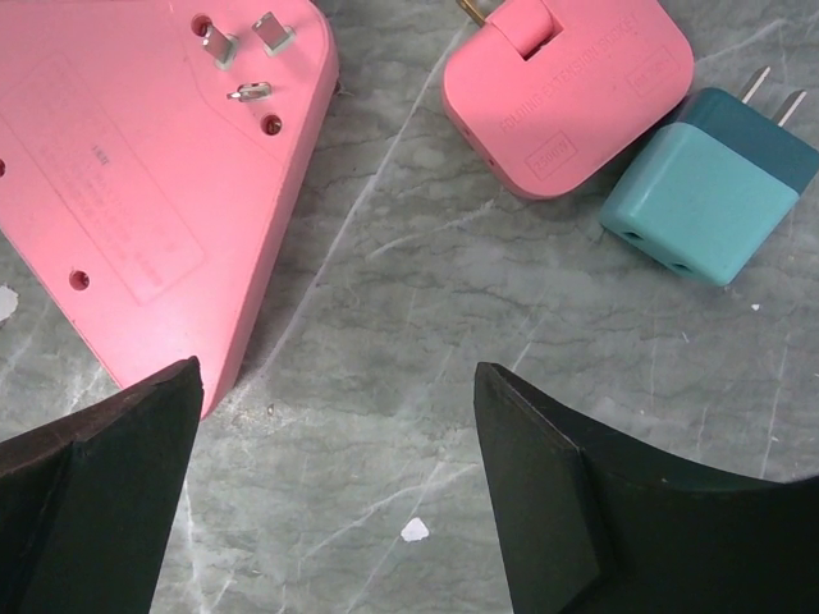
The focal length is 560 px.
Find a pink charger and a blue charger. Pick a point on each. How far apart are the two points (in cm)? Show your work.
Pink charger: at (570, 73), depth ≈ 16.6 cm
Blue charger: at (721, 173), depth ≈ 15.7 cm
Offset across the image ≈ 5.1 cm
Depth offset = 16.6 - 15.7 = 0.9 cm
Straight-line distance = sqrt(offset across the image^2 + depth offset^2) = sqrt(5.1^2 + 0.9^2) = 5.2 cm
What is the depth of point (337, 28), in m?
0.186
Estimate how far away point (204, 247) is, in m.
0.166
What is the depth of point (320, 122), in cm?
17.4
